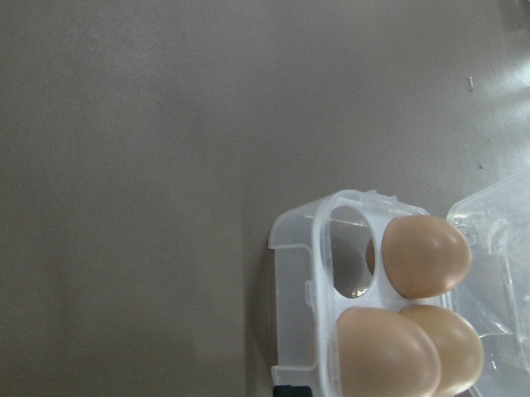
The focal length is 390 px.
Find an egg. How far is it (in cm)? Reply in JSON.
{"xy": [389, 359], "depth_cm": 14.5}
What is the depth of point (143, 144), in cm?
16.0
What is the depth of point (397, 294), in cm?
19.9
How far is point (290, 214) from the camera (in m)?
0.198
